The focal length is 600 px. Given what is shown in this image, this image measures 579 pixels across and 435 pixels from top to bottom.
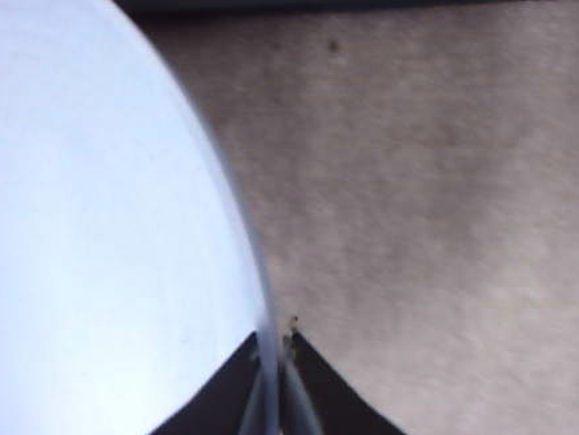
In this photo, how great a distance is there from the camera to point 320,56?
23.0 cm

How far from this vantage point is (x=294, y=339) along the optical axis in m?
0.12

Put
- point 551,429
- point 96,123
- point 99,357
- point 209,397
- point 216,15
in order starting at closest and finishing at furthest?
point 209,397 → point 96,123 → point 99,357 → point 551,429 → point 216,15

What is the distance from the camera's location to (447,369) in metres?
0.22

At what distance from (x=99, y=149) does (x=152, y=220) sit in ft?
0.07

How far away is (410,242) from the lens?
0.722 feet

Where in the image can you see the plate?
(39, 221)

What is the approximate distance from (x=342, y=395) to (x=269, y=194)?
0.15 metres

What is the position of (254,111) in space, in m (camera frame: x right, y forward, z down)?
(-0.014, 0.243, -0.043)

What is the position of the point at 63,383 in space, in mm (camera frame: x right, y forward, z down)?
(-69, 180, 50)

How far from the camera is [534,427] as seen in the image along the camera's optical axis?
20.6 cm

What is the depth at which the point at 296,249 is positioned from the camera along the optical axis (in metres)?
0.24

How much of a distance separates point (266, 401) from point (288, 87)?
15.1 cm

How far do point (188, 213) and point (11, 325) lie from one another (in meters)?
0.08

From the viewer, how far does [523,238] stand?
0.672ft

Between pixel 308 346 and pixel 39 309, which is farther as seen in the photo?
pixel 39 309

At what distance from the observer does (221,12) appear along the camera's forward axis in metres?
0.24

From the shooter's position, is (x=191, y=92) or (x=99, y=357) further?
(x=191, y=92)
